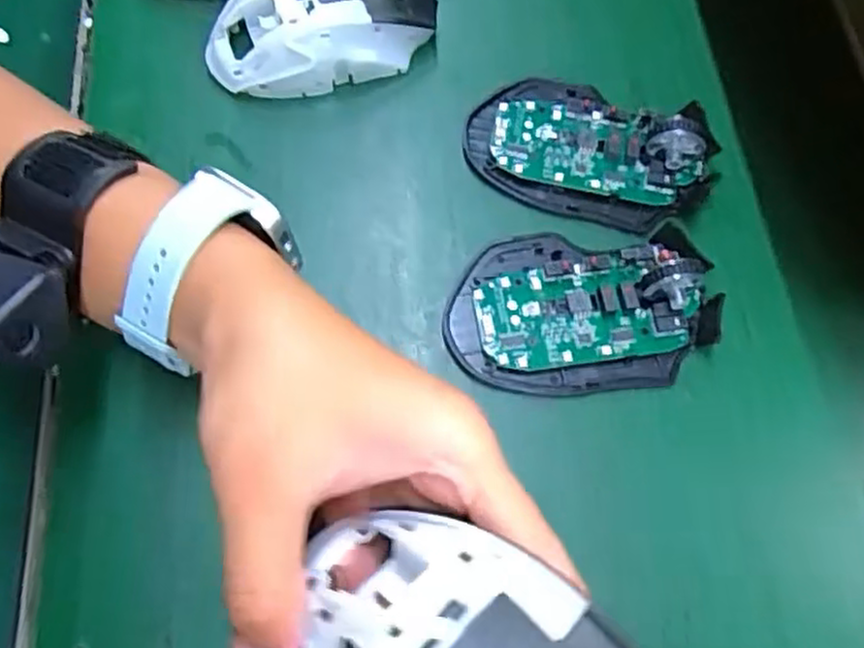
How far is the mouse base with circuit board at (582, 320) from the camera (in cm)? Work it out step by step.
Edge pixels: (442, 323), (724, 299)
True span ≈ 12.1 cm
Apparent span = √((724 − 442)² + (323 − 299)²) = 283 px
Focal length ≈ 730 px
Distance = focal length × true span ÷ apparent span = 730 × 12.1 ÷ 283 = 31.2 cm
